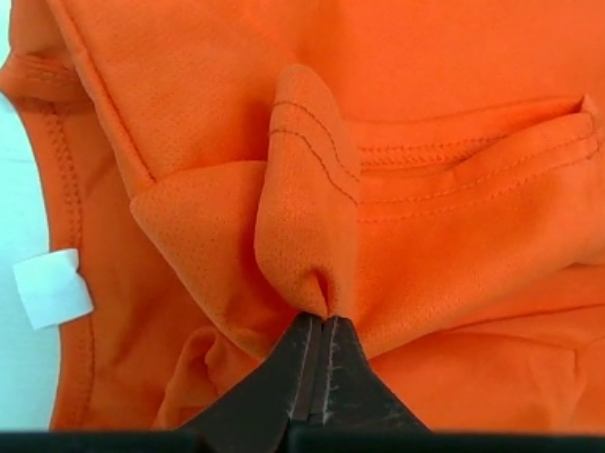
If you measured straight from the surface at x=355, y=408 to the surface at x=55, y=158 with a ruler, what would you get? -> Roughly 17.8cm.
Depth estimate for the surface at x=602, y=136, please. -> Roughly 22.5cm from the viewpoint.
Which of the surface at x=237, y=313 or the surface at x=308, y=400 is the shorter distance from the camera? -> The surface at x=308, y=400 is nearer.
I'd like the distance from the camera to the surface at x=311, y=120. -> About 18.2cm from the camera.
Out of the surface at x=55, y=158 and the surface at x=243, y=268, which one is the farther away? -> Farther: the surface at x=55, y=158
